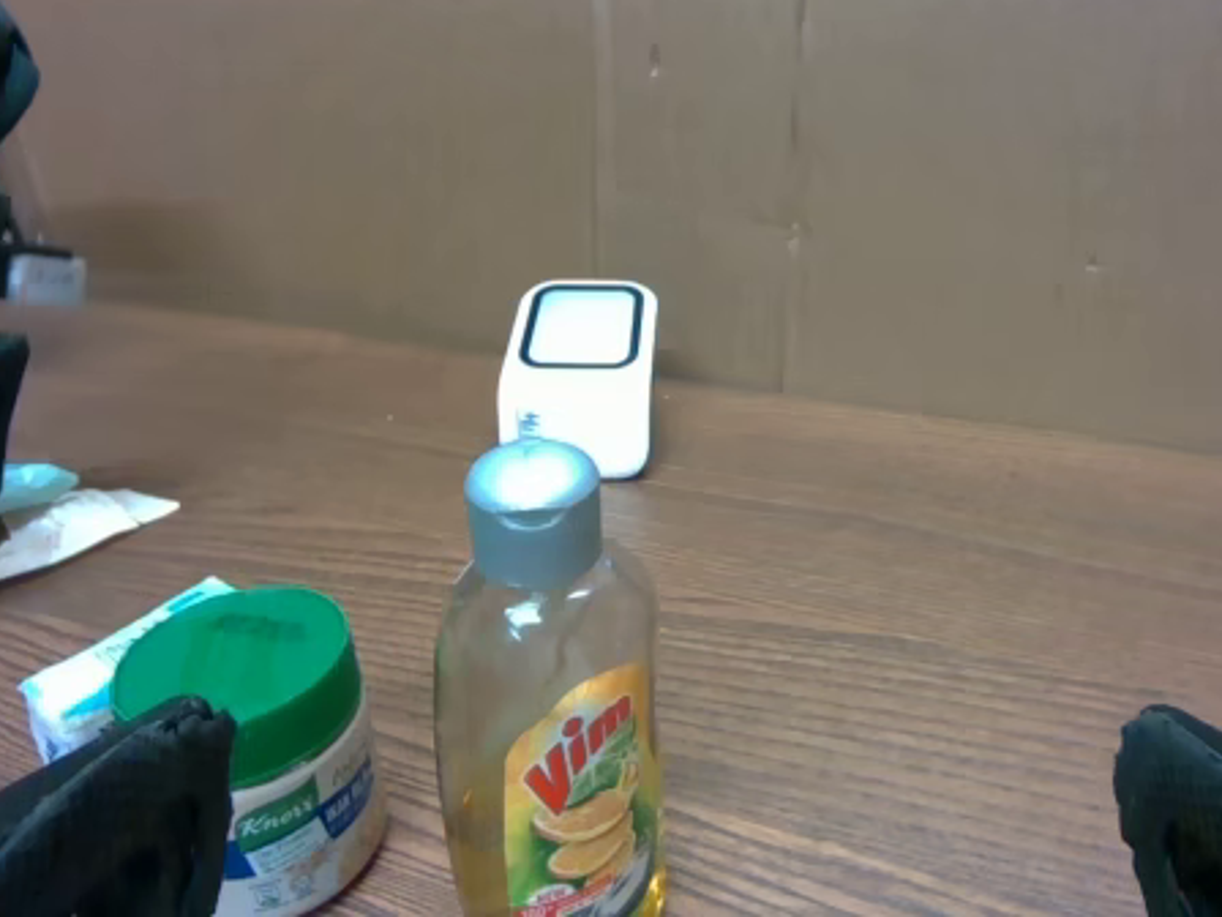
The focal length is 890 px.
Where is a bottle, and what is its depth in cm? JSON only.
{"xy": [549, 749], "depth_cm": 21.1}
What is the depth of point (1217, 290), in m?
0.533
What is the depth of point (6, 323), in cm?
79.9
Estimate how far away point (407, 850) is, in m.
0.296
